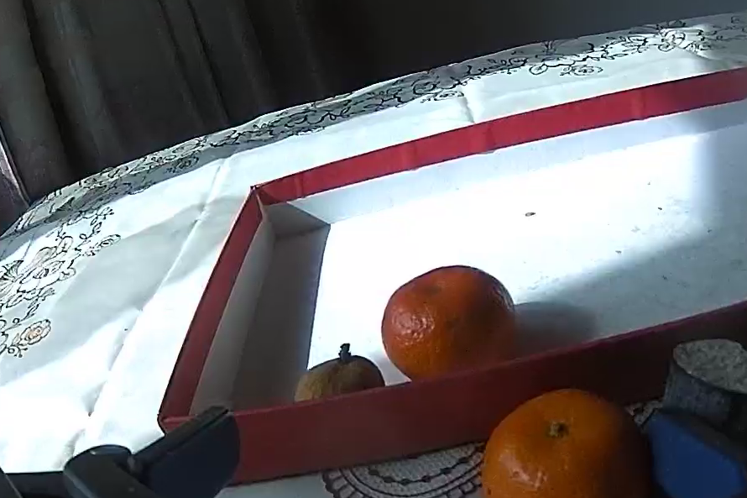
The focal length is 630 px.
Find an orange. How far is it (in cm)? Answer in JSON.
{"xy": [567, 458], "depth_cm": 13.8}
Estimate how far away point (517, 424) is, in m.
0.151
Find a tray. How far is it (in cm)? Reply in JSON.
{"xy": [646, 219], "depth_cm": 27.7}
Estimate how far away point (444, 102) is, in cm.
49.0
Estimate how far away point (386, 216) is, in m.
0.335
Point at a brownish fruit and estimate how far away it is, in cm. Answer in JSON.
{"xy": [347, 371], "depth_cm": 19.3}
